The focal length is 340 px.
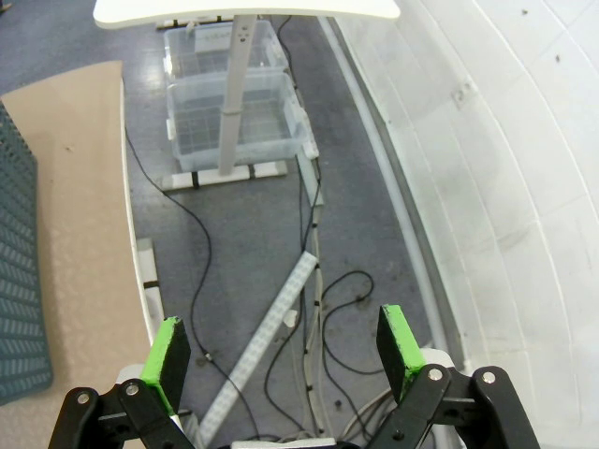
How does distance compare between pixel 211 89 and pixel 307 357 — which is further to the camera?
pixel 211 89

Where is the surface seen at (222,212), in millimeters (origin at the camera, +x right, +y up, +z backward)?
(-296, 81, -1277)

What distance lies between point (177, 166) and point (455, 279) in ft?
3.965

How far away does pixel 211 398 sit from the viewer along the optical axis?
106.6 centimetres

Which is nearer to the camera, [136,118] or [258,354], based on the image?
[258,354]

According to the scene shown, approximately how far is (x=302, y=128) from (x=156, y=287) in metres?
0.847

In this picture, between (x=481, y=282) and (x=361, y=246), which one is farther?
(x=361, y=246)

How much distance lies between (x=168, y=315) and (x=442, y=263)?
109.1 centimetres

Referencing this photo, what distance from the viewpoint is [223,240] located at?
4.091 feet

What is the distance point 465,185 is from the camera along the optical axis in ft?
3.698

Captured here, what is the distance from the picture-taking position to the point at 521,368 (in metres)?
0.962

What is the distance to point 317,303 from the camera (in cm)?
124.9

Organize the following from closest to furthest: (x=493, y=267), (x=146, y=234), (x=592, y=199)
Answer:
(x=592, y=199)
(x=493, y=267)
(x=146, y=234)

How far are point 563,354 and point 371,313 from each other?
2.445 ft

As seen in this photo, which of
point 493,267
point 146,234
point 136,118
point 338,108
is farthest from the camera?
point 338,108

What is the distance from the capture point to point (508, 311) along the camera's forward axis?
3.331ft

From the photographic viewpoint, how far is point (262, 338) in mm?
1159

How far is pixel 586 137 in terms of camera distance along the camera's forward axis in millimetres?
623

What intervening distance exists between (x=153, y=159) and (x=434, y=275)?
4.150ft

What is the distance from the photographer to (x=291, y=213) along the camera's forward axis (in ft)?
4.399

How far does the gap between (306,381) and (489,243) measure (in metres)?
0.814

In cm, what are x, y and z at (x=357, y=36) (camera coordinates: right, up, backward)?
(29.9, 102.8, -155.6)

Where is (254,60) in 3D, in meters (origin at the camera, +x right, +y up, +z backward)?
(-0.227, 0.864, -1.536)
